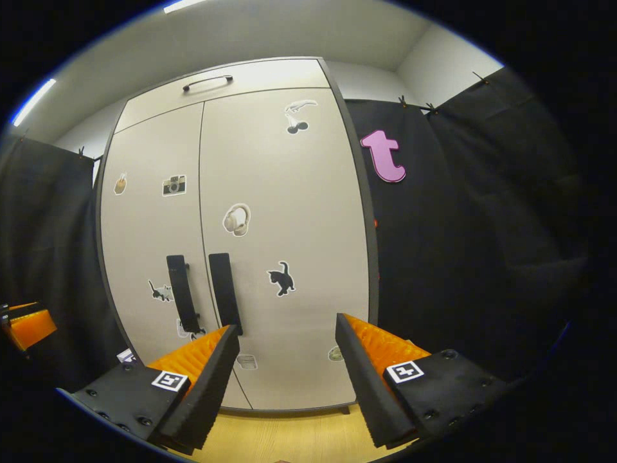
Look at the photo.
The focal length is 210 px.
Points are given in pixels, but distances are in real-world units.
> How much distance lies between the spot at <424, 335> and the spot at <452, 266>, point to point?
38.2 centimeters
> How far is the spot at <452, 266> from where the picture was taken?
76.4 centimeters
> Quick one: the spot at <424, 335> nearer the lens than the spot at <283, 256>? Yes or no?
no
